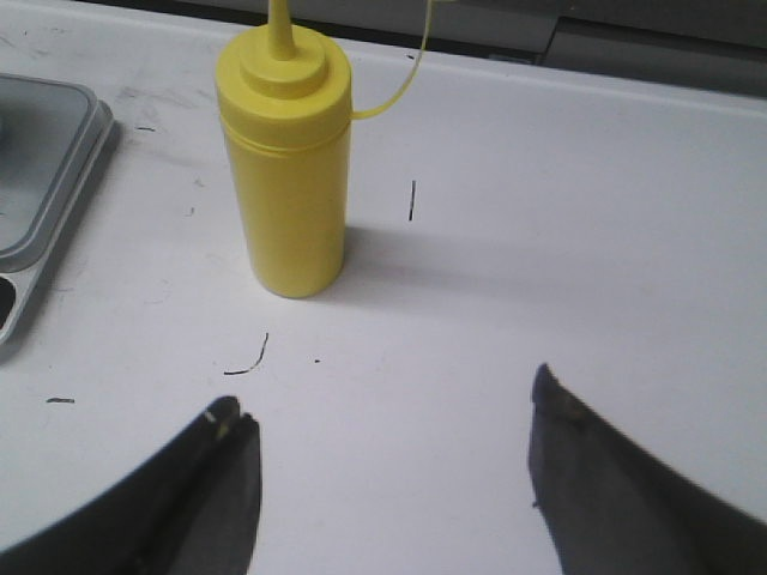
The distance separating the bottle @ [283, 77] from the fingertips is 179 mm.
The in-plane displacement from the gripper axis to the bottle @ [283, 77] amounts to 45 mm left and 61 mm up.
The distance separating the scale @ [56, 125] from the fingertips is 376 mm.
